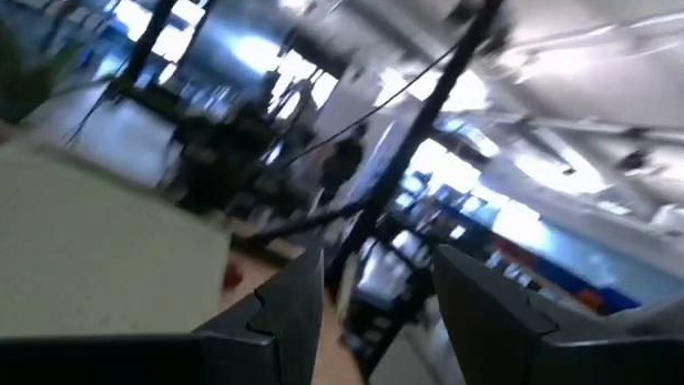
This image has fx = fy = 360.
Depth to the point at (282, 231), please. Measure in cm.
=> 82.0 centimetres
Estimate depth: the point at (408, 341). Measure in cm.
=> 320.7 centimetres
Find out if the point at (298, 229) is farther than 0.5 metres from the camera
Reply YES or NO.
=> YES
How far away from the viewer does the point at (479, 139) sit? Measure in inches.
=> 163.7 inches
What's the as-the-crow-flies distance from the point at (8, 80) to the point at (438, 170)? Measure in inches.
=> 158.6 inches
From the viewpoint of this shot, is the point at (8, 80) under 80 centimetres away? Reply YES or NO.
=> YES
